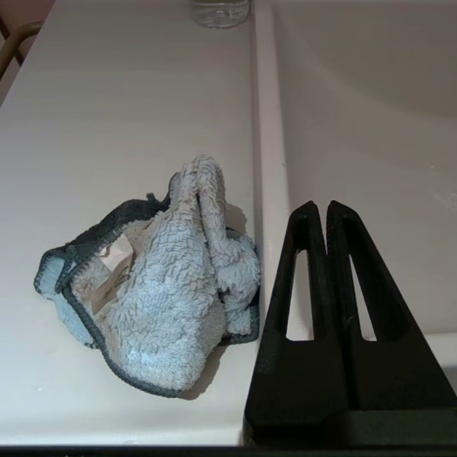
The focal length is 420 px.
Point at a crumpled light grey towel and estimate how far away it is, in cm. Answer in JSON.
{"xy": [158, 279], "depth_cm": 19.1}
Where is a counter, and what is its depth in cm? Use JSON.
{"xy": [102, 114], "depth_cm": 37.9}
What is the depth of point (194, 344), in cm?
19.8
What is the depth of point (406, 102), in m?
0.438
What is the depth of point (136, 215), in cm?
25.5
